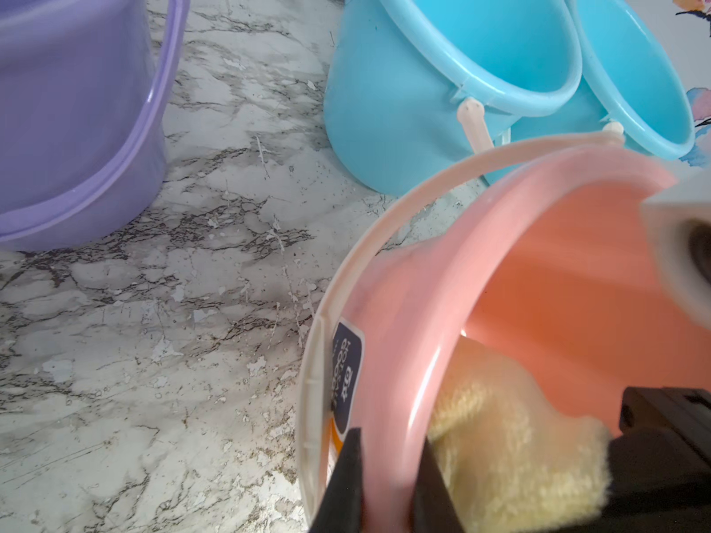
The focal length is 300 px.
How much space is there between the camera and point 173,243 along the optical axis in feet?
0.876

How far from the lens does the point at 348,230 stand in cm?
33.0

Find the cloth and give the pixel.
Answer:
(501, 438)

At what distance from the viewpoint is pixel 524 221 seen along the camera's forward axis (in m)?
0.080

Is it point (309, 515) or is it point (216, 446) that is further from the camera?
point (216, 446)

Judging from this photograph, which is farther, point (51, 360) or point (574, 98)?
point (574, 98)

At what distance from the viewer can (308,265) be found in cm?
30.3

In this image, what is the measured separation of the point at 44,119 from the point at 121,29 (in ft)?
0.153

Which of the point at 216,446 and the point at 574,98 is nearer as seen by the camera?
the point at 216,446

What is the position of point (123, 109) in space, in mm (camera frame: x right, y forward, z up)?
(-117, 163, 74)

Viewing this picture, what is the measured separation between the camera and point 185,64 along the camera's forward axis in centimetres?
31.8

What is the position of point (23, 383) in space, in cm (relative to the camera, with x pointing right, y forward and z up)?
(-21.5, 21.2, -7.1)

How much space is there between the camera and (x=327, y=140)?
354 millimetres

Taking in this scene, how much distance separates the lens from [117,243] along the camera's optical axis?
9.96 inches

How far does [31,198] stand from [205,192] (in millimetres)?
136

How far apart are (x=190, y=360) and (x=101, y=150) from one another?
0.489ft

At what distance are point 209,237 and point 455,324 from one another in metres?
0.259

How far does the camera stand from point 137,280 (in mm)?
250
